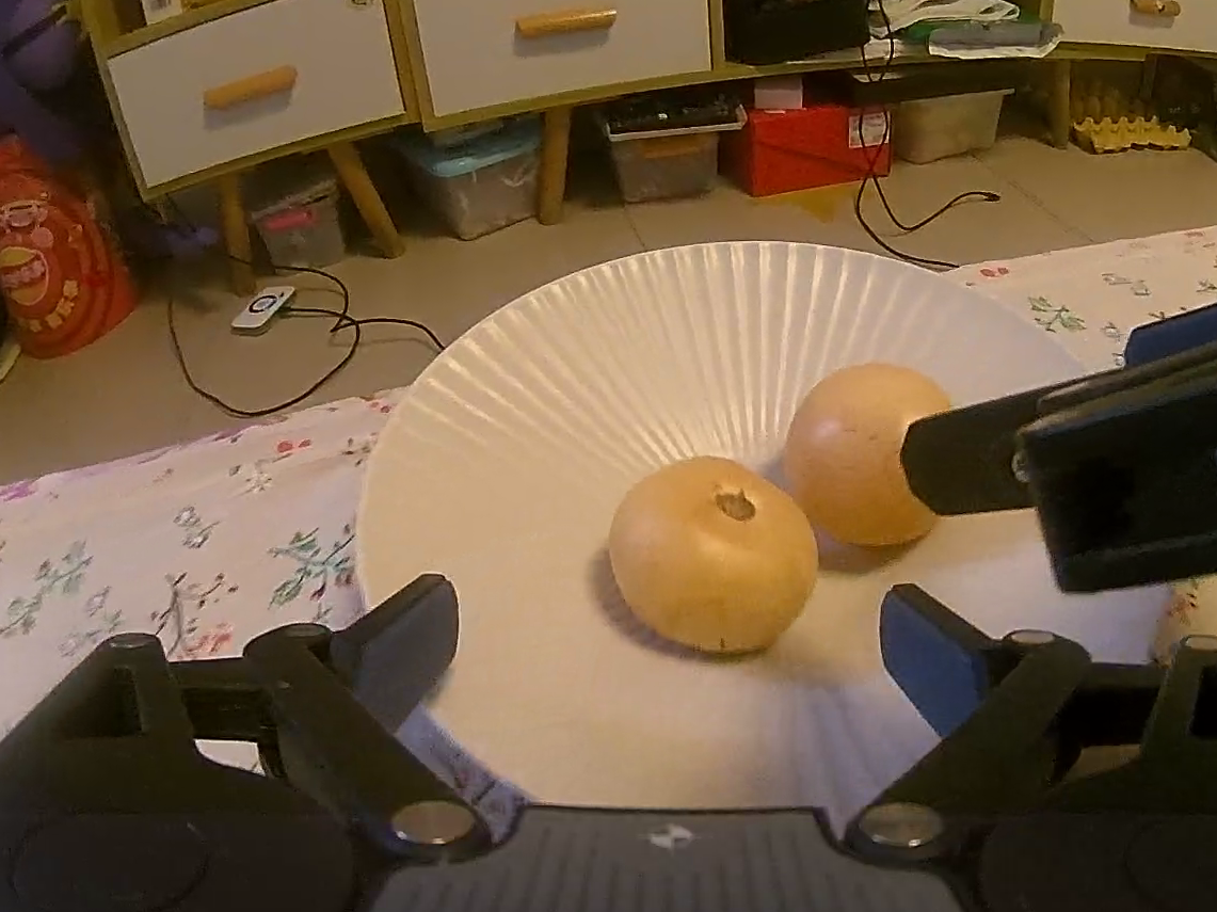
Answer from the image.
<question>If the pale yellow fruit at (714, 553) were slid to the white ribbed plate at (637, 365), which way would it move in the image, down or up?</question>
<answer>up</answer>
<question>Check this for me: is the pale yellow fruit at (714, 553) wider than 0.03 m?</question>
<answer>yes</answer>
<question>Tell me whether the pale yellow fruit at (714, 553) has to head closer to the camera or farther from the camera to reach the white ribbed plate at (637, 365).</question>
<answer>farther</answer>
